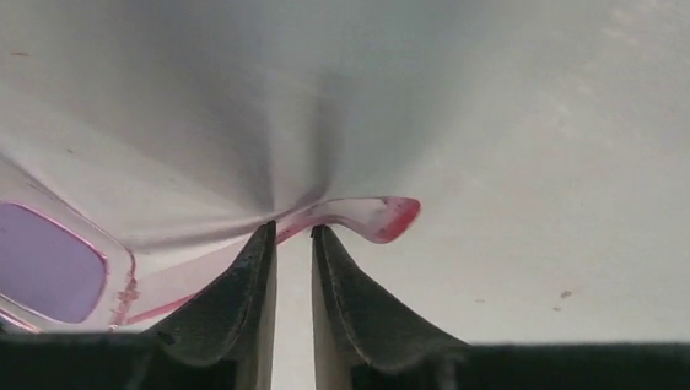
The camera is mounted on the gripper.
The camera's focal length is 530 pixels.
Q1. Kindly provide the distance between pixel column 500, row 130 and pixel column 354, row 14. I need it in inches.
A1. 1.4 inches

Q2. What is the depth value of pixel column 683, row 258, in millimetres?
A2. 120 millimetres

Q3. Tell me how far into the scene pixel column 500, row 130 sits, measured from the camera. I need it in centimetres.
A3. 10.4 centimetres

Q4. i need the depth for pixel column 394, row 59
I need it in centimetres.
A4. 9.7 centimetres

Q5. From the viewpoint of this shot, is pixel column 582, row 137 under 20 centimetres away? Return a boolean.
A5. true

